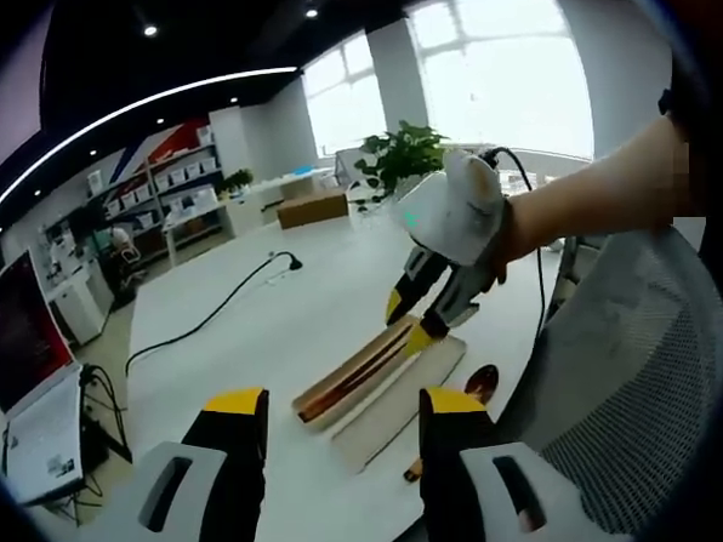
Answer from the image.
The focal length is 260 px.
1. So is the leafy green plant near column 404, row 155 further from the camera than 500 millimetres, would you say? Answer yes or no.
yes
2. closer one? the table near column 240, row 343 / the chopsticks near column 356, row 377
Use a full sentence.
Comparing the table near column 240, row 343 and the chopsticks near column 356, row 377, the smaller distance from the camera belongs to the chopsticks.
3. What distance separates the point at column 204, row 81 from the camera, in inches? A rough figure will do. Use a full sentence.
The point at column 204, row 81 is at a depth of 113 inches.
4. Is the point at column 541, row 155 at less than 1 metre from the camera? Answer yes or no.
no
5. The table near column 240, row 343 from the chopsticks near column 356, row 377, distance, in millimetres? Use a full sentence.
The table near column 240, row 343 and the chopsticks near column 356, row 377 are 251 millimetres apart.
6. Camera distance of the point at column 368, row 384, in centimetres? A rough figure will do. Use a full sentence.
The estimated depth of the point at column 368, row 384 from the camera is 33 centimetres.
